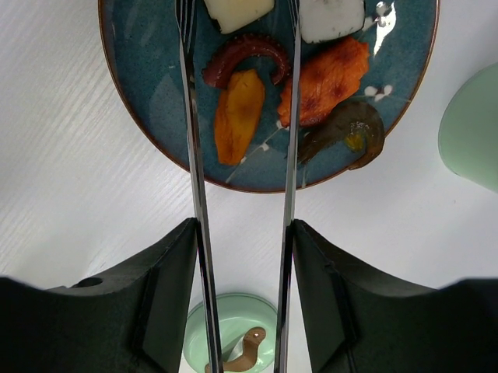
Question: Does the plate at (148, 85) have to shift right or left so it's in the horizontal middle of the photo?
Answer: right

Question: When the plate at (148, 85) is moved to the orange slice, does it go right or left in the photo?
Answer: right

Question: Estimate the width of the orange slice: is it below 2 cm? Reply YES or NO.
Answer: NO

